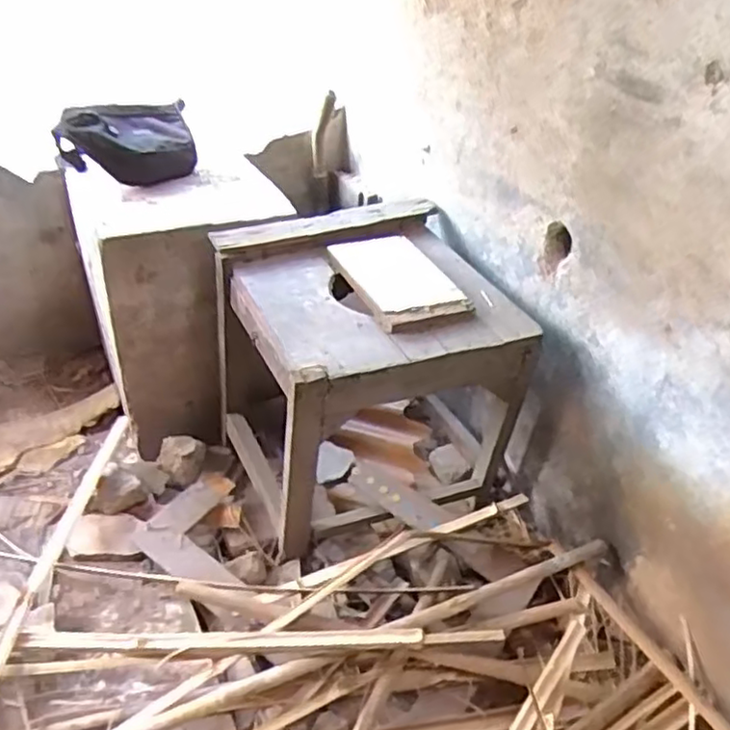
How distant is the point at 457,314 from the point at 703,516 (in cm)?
46.6

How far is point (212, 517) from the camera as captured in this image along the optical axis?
121.6cm

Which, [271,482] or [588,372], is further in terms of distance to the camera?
[271,482]

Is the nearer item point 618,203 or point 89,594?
point 618,203

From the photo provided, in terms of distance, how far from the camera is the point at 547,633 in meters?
1.09

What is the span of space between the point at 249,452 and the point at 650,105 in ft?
3.19

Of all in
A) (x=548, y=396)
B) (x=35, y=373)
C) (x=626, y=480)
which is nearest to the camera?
(x=626, y=480)

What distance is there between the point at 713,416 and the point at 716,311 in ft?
0.48

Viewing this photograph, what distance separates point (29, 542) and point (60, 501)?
10.8 cm

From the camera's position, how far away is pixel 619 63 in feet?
3.03

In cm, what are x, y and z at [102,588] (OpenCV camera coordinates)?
(-43.2, 36.9, 111.2)

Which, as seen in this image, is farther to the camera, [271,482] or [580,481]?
[271,482]

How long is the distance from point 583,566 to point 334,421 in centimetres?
49.8

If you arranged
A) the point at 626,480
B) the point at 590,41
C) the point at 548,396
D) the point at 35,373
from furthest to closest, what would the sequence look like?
the point at 35,373
the point at 548,396
the point at 626,480
the point at 590,41

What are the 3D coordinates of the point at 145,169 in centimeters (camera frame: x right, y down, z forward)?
(-42.7, -38.0, 131.7)

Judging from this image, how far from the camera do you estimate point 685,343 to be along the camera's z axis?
925mm

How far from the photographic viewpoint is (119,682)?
98.9 centimetres

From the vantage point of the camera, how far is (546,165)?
3.484ft

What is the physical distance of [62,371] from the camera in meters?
1.55

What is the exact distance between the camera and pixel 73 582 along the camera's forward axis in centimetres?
111.1

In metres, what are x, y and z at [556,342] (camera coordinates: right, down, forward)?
(0.319, -0.038, 1.128)

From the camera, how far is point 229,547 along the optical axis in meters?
1.20

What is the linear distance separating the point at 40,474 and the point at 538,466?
37.63 inches
